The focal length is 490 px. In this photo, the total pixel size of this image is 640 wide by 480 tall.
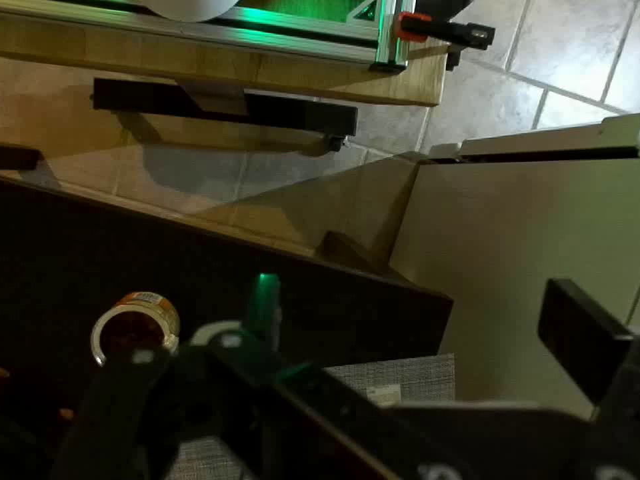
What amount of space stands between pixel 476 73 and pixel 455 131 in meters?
0.171

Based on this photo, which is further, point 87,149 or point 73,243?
point 87,149

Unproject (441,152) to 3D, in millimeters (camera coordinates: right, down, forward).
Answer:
(324, -235, 1314)

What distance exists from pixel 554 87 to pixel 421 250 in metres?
0.659

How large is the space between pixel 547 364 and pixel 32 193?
2.339 feet

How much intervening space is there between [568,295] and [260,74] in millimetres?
516

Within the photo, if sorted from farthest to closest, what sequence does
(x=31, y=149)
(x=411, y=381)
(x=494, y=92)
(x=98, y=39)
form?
(x=494, y=92) → (x=31, y=149) → (x=411, y=381) → (x=98, y=39)

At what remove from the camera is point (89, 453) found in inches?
3.18

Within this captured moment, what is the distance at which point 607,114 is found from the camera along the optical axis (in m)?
1.449

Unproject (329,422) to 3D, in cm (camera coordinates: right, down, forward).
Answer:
(0.2, 3.1, 8.2)

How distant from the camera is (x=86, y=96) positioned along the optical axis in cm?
126.4

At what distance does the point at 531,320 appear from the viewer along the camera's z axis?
75.8 centimetres

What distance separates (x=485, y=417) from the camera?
93 millimetres

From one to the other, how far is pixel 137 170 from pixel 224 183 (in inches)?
9.08

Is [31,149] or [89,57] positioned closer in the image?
[89,57]

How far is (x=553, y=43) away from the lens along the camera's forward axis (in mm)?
1401

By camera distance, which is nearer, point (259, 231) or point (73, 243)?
point (73, 243)

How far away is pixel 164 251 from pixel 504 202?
636 millimetres

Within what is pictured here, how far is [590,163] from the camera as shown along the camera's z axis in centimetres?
72.6

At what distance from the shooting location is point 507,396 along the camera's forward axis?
2.514 ft

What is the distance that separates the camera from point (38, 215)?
1.872 feet

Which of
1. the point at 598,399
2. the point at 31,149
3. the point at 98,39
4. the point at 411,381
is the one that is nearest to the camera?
the point at 598,399

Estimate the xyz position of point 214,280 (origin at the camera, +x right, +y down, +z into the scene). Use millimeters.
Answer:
(-131, 50, 604)
